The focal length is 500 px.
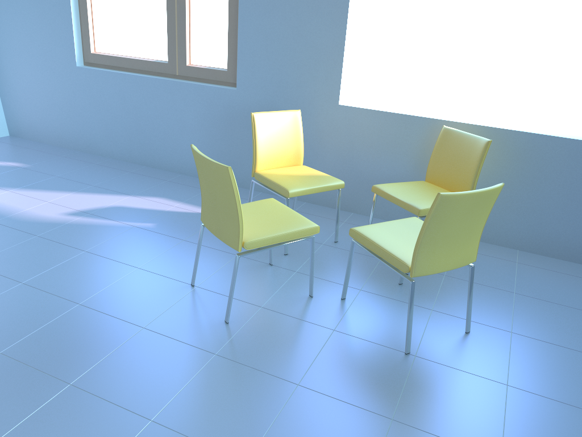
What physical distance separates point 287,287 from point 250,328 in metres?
0.39

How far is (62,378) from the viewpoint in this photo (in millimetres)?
1799

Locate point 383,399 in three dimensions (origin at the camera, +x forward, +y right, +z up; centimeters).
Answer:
(181, 33, -65)

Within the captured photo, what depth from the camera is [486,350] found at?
6.95 feet

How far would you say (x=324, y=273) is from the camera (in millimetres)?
2634

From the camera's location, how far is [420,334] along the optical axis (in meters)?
2.19

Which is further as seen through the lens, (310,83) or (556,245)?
(310,83)

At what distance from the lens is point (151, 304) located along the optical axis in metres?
2.26

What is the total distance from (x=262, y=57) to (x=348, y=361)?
2173 millimetres

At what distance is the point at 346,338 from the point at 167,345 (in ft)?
2.41

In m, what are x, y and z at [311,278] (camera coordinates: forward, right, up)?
(2.37, 0.09, -0.28)

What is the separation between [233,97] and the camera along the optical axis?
11.6 feet

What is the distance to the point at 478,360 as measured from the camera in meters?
2.05

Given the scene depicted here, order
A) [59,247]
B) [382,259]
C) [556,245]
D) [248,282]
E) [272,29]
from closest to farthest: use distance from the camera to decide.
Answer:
1. [382,259]
2. [248,282]
3. [59,247]
4. [556,245]
5. [272,29]

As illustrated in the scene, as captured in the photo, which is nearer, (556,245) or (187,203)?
(556,245)

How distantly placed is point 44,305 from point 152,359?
63 cm

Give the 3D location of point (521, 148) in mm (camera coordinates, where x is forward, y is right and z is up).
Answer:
(2881, 1317, 401)

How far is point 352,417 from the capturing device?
5.64 feet

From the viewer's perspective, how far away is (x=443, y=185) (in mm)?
2903

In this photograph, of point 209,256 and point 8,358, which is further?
point 209,256

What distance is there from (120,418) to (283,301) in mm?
926

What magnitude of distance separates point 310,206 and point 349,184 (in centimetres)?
32

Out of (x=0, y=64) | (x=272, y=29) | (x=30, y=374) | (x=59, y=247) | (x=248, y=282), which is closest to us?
(x=30, y=374)
